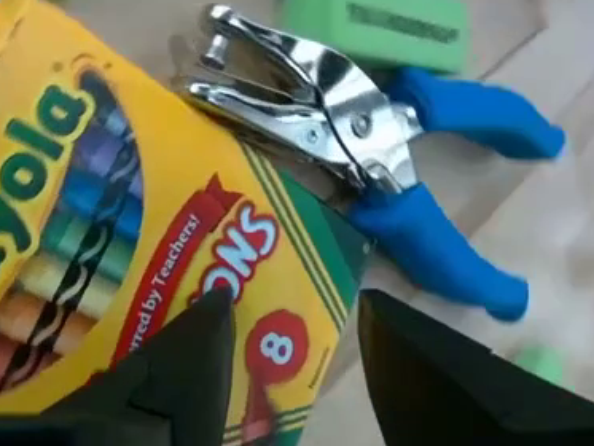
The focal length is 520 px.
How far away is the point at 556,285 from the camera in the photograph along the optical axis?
17.6cm

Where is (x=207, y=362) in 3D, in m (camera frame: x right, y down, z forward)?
(-0.014, 0.021, 0.078)

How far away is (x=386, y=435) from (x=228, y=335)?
33 millimetres

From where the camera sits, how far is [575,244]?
18.1 centimetres

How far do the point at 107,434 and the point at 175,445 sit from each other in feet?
0.075

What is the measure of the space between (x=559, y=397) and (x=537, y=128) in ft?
0.344

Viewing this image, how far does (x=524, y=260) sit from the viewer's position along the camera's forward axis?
165 millimetres

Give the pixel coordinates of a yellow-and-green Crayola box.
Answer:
(37, 246)

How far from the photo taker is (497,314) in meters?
0.156

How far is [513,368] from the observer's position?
0.073m

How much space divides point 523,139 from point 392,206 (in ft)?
0.163

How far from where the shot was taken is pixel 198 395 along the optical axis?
0.071 m

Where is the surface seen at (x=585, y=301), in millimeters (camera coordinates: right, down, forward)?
(100, 27, 189)

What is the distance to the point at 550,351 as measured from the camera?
0.179 m

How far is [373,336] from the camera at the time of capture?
3.80 inches
